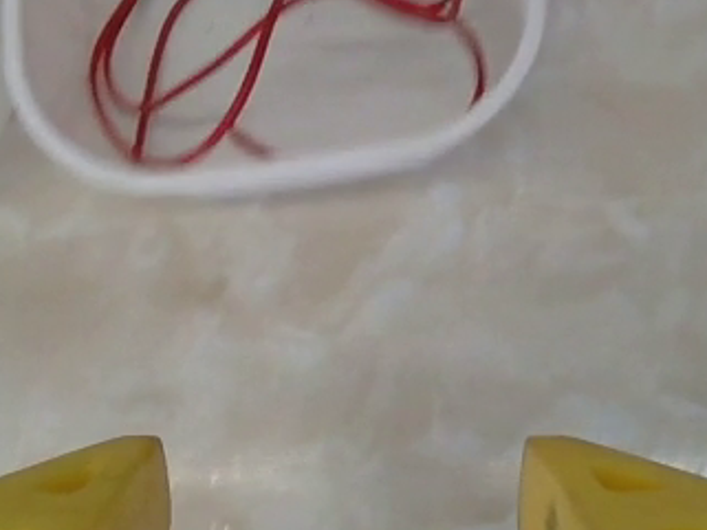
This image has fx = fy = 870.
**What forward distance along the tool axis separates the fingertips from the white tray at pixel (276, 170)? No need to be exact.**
Close to 6in.

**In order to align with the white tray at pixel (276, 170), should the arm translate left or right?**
It's left for the white tray at pixel (276, 170).

